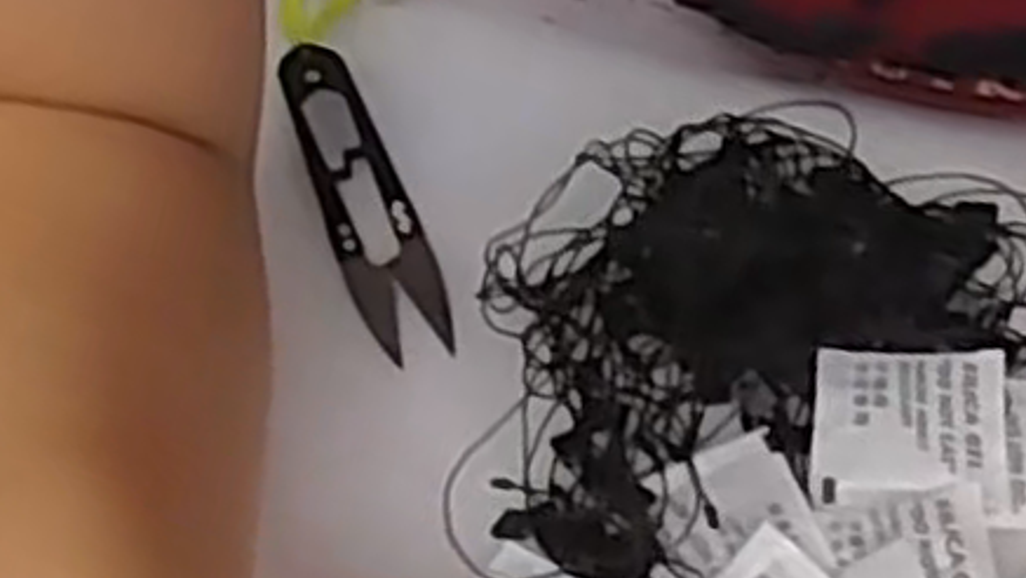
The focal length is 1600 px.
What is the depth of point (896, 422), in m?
0.350
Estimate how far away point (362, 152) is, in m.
0.399
